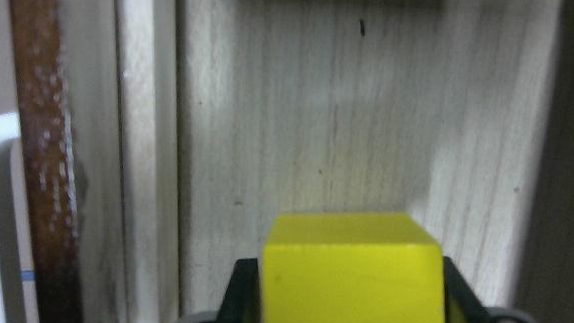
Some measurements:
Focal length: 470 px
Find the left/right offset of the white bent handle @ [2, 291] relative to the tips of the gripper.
Left by 10.2 centimeters.
